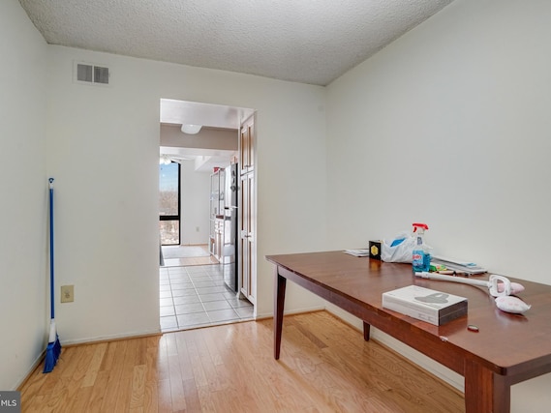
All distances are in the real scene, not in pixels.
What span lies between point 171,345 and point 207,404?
0.79 m

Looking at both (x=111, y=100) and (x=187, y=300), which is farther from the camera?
(x=187, y=300)

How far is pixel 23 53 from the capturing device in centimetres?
173

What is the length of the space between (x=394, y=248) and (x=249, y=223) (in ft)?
5.05

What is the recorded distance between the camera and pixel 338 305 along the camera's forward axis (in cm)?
138

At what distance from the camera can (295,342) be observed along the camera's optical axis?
90.3 inches

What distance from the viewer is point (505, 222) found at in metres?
1.52

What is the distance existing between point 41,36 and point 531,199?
3144 millimetres

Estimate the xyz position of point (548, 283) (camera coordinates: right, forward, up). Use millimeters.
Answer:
(1232, 1362, -350)

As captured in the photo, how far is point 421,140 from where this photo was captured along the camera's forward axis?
1.98m

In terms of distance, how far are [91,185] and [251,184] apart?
1399mm

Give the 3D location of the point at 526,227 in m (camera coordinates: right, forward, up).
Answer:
(1.20, 1.44, -0.10)

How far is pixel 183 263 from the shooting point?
5.44 m

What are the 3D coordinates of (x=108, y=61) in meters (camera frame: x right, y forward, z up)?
(-1.34, 2.26, 1.16)

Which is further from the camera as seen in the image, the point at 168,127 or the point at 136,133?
the point at 168,127

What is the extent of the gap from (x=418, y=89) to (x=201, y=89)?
1.73 meters

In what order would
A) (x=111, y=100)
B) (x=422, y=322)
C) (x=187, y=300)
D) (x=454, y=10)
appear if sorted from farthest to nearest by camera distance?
(x=187, y=300), (x=111, y=100), (x=454, y=10), (x=422, y=322)

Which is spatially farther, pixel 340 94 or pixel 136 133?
pixel 340 94

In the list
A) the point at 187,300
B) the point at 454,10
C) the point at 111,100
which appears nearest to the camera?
the point at 454,10

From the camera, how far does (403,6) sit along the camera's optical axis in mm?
1789

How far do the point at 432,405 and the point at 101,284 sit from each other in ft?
7.80

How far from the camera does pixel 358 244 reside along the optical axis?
2.55 metres

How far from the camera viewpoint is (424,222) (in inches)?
77.2
